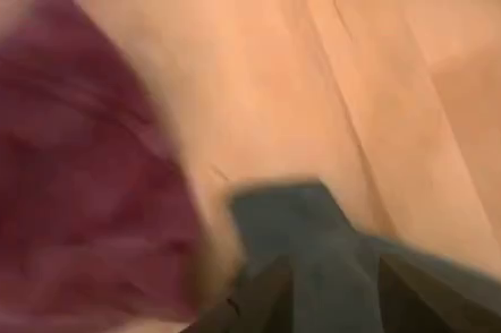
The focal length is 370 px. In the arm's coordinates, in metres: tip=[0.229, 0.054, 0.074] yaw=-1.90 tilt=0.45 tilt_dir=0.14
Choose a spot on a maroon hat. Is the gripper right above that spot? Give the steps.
Maroon hat: pixel (58, 204)
Going straight down, the gripper lands at: (359, 249)
Error right in the image ≈ -0.152 m
Error up in the image ≈ 0.022 m
Image right, in the arm's axes = (cos(yaw), sin(yaw)) = (cos(-1.90), sin(-1.90)) = (-0.323, -0.946)
Image up, in the arm's axes = (-sin(yaw), cos(yaw)) = (0.946, -0.323)
Move = error right × image right + error up × image up = -0.152 × (-0.323, -0.946) + 0.022 × (0.946, -0.323) = (0.070, 0.137) m
Goal = tip + move = (0.229, 0.054) + (0.070, 0.137) = (0.299, 0.191) m
Length of the move = √(0.070² + 0.137²) = 0.154 m
Lined up (within 0.02 m)? 0.154 ≥ 0.02, so no
